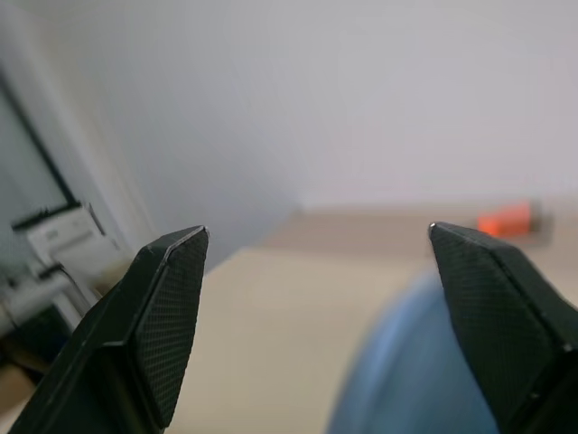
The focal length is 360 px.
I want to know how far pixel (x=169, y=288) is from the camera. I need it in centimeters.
Depth: 7.1 centimeters.
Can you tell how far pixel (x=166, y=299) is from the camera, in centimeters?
About 6.9 centimeters from the camera.
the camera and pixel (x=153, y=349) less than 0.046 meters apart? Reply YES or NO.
NO
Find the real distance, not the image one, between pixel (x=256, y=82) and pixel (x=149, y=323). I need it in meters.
0.797 meters or so.
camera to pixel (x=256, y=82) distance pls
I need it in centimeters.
Its depth is about 79.3 centimeters.
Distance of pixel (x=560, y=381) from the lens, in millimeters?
I'd say 59 millimeters.
